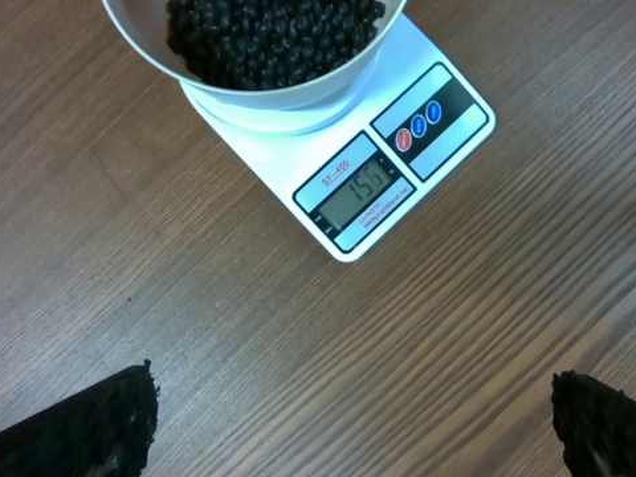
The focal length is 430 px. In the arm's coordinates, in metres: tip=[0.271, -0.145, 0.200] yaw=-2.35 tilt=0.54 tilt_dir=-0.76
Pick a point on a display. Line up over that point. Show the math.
Display: at (369, 183)
Going straight down, the gripper lands at: (366, 312)
Gap right in the picture ≈ 0.001 m
Gap up in the picture ≈ 0.089 m
Picture right, in the arm's axes = (cos(yaw), sin(yaw)) = (cos(-2.35), sin(-2.35)) = (-0.703, -0.711)
Picture up, in the arm's axes = (-sin(yaw), cos(yaw)) = (0.711, -0.703)
Move = gap right × picture right + gap up × picture up = 0.001 × (-0.703, -0.711) + 0.089 × (0.711, -0.703) = (0.063, -0.063) m
Goal = tip + move = (0.271, -0.145) + (0.063, -0.063) = (0.334, -0.208) m
Length of the move = √(0.063² + (-0.063)²) = 0.089 m
Lined up to begin with (within 0.02 m)? 0.089 ≥ 0.02, so no
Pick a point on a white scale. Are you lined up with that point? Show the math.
White scale: at (351, 157)
Going straight down, the gripper lands at: (366, 312)
Gap right in the picture ≈ -0.012 m
Gap up in the picture ≈ 0.106 m
Picture right, in the arm's axes = (cos(yaw), sin(yaw)) = (cos(-2.35), sin(-2.35)) = (-0.703, -0.711)
Picture up, in the arm's axes = (-sin(yaw), cos(yaw)) = (0.711, -0.703)
Move = gap right × picture right + gap up × picture up = -0.012 × (-0.703, -0.711) + 0.106 × (0.711, -0.703) = (0.084, -0.066) m
Goal = tip + move = (0.271, -0.145) + (0.084, -0.066) = (0.355, -0.211) m
Length of the move = √(0.084² + (-0.066)²) = 0.107 m
Lined up (within 0.02 m)? 0.107 ≥ 0.02, so no
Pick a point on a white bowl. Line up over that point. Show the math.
White bowl: at (145, 25)
Going straight down, the gripper lands at: (366, 312)
Gap right in the picture ≈ -0.128 m
Gap up in the picture ≈ 0.166 m
Picture right, in the arm's axes = (cos(yaw), sin(yaw)) = (cos(-2.35), sin(-2.35)) = (-0.703, -0.711)
Picture up, in the arm's axes = (-sin(yaw), cos(yaw)) = (0.711, -0.703)
Move = gap right × picture right + gap up × picture up = -0.128 × (-0.703, -0.711) + 0.166 × (0.711, -0.703) = (0.208, -0.026) m
Goal = tip + move = (0.271, -0.145) + (0.208, -0.026) = (0.479, -0.171) m
Length of the move = √(0.208² + (-0.026)²) = 0.210 m
Lined up to begin with (within 0.02 m)? 0.210 ≥ 0.02, so no
